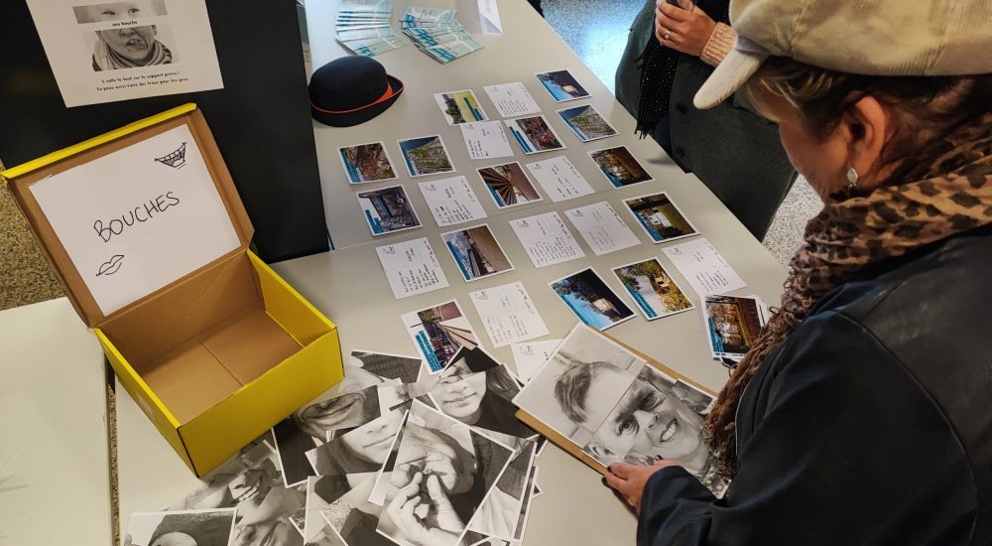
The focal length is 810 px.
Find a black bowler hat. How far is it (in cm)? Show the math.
Pixel: (351, 91)
Edges: (310, 99), (401, 81)
Apparent size = √((401 − 310)² + (99 − 81)²) = 93 px
Real size ≈ 24.0 cm
Distance from the camera = focal length × real size / apparent size = 810 × 24.0 / 93 = 209.0 cm
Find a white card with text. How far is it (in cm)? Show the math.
Pixel: (139, 216)
Edges: (58, 234), (220, 199)
Apparent size = √((220 − 58)² + (234 − 199)²) = 166 px
Real size ≈ 29.7 cm
Distance from the camera = focal length × real size / apparent size = 810 × 29.7 / 166 = 144.9 cm
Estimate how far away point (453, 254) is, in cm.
179.3
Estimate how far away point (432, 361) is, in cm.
157.5
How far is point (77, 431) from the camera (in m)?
1.428
